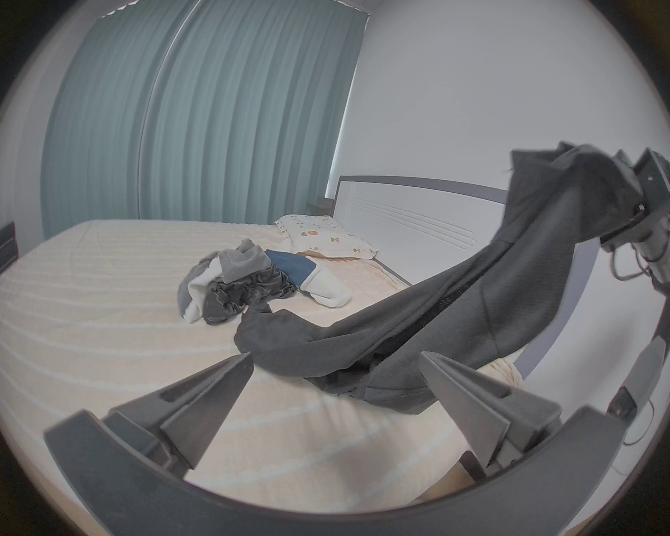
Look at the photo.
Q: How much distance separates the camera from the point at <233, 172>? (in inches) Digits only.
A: 50.7
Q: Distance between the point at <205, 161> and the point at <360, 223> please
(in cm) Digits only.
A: 134.2
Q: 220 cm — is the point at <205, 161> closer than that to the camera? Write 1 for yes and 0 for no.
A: 1
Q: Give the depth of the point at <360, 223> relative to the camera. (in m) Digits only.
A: 1.070
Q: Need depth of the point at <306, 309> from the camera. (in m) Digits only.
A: 0.489
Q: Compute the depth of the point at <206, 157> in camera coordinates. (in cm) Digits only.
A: 113.8
